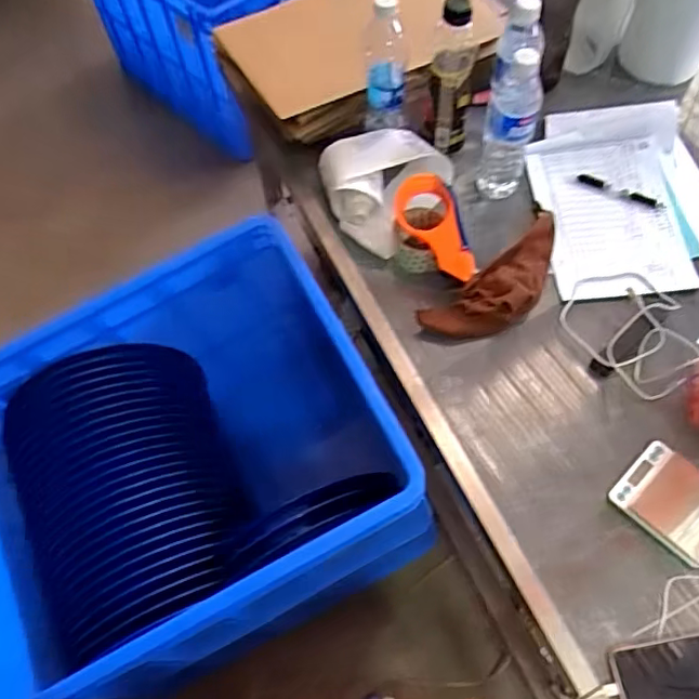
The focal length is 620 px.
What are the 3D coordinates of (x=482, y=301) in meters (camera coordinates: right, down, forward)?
(0.179, -0.063, 0.832)

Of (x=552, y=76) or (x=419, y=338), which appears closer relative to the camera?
(x=419, y=338)

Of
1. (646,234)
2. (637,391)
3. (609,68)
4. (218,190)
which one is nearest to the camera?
(637,391)

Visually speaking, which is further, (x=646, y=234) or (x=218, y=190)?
(x=218, y=190)

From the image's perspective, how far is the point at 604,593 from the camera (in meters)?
0.660

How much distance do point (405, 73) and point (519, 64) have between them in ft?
0.716

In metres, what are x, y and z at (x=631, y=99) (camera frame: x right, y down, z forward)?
(0.468, -0.411, 1.042)

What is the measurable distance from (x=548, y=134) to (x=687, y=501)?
61.5 cm

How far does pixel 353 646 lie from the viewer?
3.487ft

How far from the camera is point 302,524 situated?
793mm

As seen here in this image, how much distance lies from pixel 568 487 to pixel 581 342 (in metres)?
0.204

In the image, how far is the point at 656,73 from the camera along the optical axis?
1.089 meters

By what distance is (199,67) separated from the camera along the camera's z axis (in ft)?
5.107

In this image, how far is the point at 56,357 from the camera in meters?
0.966

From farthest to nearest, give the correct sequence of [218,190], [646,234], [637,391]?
1. [218,190]
2. [646,234]
3. [637,391]

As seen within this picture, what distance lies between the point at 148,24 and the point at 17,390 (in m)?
1.048

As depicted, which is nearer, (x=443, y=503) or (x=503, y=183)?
(x=503, y=183)

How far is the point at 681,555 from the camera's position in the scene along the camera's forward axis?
0.676m

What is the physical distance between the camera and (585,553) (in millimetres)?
685

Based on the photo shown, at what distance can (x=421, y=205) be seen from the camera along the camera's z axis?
915mm

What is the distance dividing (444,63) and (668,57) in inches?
17.48

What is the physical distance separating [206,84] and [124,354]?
2.902ft

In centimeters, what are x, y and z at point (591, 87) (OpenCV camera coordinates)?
(40.4, -43.3, 105.3)
